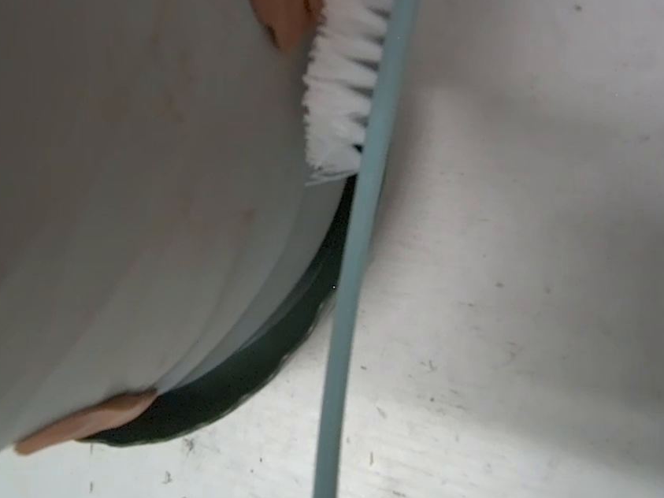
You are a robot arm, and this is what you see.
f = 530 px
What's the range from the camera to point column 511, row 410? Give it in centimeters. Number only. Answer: 16.1
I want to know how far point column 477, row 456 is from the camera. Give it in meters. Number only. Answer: 0.164
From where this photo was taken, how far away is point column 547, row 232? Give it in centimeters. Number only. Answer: 15.8
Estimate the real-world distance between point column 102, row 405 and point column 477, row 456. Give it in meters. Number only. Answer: 0.111
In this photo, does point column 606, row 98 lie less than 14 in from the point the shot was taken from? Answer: Yes.
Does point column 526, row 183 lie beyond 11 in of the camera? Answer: No.
